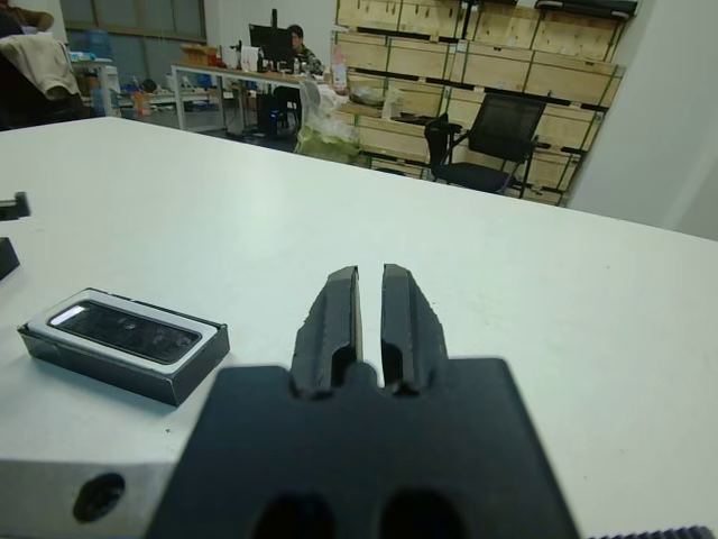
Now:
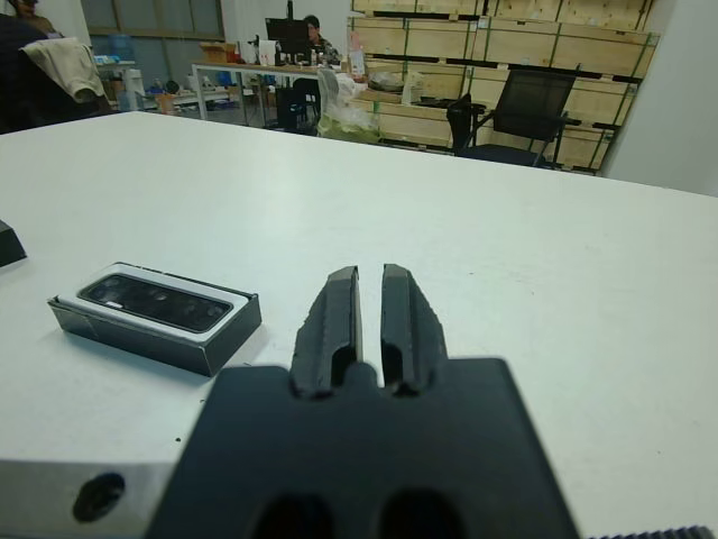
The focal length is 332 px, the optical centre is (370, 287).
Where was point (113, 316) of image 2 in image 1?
[82, 345]
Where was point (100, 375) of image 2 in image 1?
[67, 403]
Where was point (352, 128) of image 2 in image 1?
[332, 139]
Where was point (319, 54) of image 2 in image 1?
[302, 63]
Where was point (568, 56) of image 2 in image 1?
[540, 83]
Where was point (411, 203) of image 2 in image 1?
[382, 228]
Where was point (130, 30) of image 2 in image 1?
[109, 27]
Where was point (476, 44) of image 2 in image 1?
[454, 66]
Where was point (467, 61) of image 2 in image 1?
[445, 81]
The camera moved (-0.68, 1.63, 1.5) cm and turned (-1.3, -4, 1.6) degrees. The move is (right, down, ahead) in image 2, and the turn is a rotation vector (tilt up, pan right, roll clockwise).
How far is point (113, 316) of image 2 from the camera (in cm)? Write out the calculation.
Same point in image 1: (82, 345)
Lens distortion: small
With the camera's turn undone = (82, 345) rotated by (1.3, 4, -1.6) degrees = (123, 342)
Parallax in y = 342 - 316 = 26 px
Pixels from centre = 342 - 287 = 55 px
Depth = (focal length · move down - pixels from centre · move ahead) / parallax = (332 · 1.63 - 55 · 1.5) / 26 = (541.16 - 82.5) / 26 = 458.66 / 26 = 17.6 cm
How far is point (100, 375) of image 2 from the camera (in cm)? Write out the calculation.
Same point in image 1: (67, 403)
Lens distortion: small
With the camera's turn undone = (67, 403) rotated by (1.3, 4, -1.6) degrees = (112, 396)
Parallax in y = 396 - 375 = 21 px
Pixels from centre = 396 - 287 = 109 px
Depth = (focal length · move down - pixels from centre · move ahead) / parallax = (332 · 1.63 - 109 · 1.5) / 21 = (541.16 - 163.5) / 21 = 377.66 / 21 = 18.0 cm
